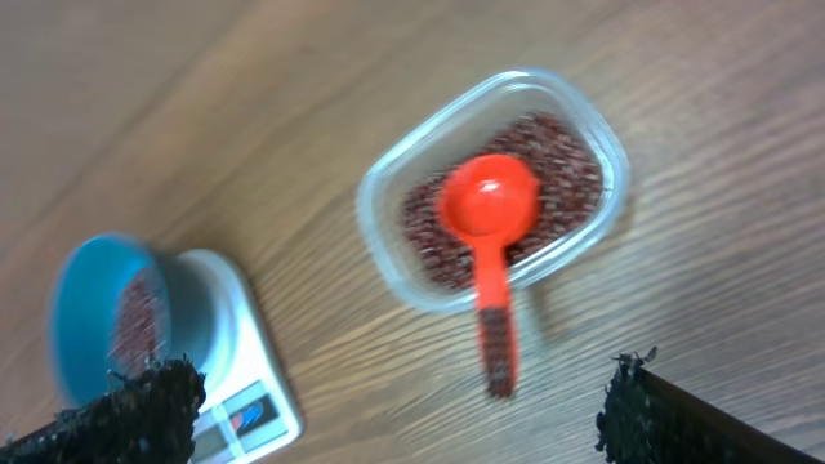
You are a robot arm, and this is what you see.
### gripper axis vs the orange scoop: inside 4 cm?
No.

